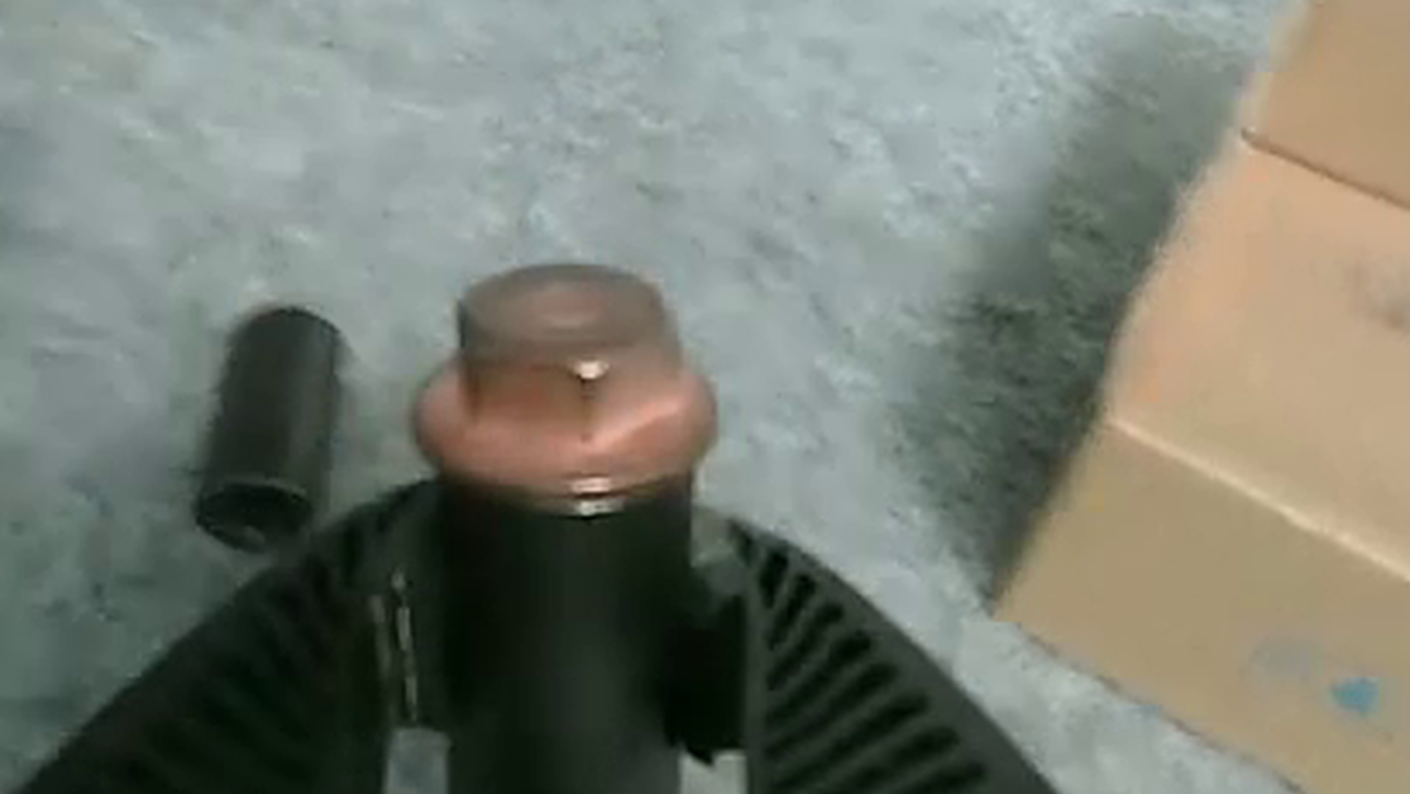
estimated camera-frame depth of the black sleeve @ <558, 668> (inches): 4
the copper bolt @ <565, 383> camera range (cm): 10
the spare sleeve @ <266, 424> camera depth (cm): 23
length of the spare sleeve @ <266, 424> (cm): 4
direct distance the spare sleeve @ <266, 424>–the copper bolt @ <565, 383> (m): 0.14
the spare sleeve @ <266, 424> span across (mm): 17
